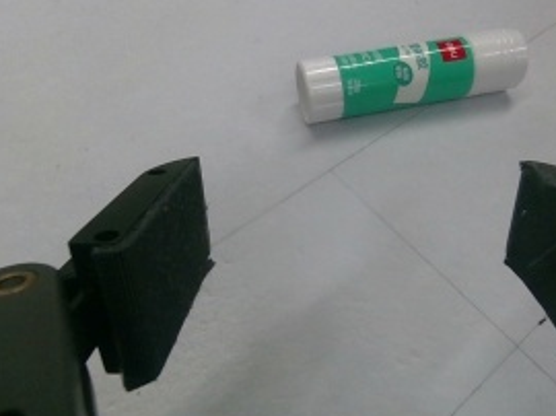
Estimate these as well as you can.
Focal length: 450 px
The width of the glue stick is 2.4 centimetres.
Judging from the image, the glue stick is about 9.6 centimetres long.
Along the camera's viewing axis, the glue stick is 17.9 centimetres out.
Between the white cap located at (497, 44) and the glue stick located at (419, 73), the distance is 3.7 centimetres.
